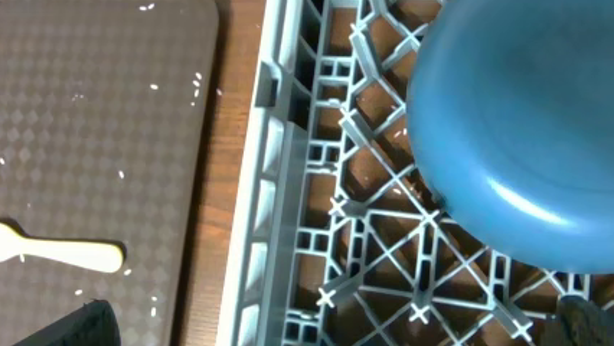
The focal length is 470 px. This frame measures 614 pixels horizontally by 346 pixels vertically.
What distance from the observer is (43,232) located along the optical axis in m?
0.429

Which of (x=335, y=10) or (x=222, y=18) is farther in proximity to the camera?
(x=222, y=18)

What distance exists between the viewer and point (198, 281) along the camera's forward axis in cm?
38.8

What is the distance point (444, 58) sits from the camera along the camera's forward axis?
255mm

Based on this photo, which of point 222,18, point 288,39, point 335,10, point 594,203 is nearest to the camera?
point 594,203

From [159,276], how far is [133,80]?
0.175 meters

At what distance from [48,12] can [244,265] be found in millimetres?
351

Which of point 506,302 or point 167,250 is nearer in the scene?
point 506,302

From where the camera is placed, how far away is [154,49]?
1.388 feet

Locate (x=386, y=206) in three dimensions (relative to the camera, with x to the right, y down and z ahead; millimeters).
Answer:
(59, 25, 343)

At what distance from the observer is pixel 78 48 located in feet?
1.460

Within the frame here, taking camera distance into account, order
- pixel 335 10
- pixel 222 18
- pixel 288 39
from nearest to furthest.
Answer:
pixel 288 39, pixel 335 10, pixel 222 18

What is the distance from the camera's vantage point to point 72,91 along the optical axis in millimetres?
440

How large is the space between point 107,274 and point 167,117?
144mm

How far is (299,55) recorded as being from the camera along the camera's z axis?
0.340 m

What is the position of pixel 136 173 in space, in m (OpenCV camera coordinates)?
(-0.148, 0.000, 0.412)

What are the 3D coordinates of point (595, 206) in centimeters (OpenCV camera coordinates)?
(14.0, 1.6, 21.9)

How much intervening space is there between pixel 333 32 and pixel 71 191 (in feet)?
0.890

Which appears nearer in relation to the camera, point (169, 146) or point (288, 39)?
point (288, 39)

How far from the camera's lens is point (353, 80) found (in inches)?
14.00

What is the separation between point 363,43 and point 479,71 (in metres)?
0.080

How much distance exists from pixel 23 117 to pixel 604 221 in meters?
0.479

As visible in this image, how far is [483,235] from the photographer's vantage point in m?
0.263
